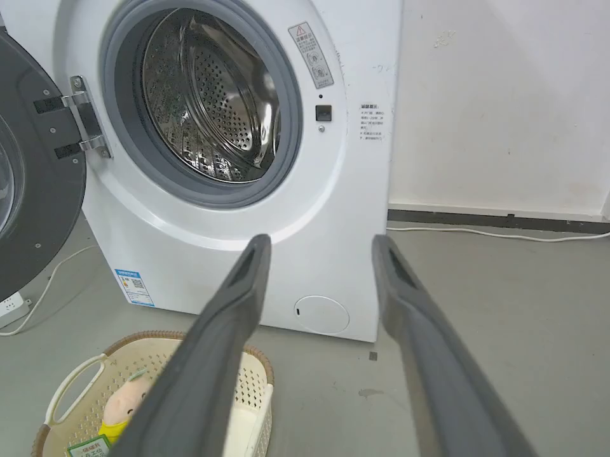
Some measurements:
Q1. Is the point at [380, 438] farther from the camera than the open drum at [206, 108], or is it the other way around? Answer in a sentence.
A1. Of the point at [380, 438] and the open drum at [206, 108], the more remote from the camera is the open drum at [206, 108].

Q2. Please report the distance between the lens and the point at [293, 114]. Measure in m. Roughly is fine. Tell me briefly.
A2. The point at [293, 114] appears at a camera distance of 0.44m.

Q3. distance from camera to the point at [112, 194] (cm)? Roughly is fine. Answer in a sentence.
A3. Relative to the camera, the point at [112, 194] sits at a depth of 59cm.

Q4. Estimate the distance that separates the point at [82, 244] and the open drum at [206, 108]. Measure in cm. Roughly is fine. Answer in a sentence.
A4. The open drum at [206, 108] lies at a distance from the point at [82, 244] of about 70cm.

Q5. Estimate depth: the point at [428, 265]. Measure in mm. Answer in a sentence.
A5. Along the camera's viewing axis, the point at [428, 265] is 867mm out.

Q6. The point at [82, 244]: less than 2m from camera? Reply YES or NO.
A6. YES

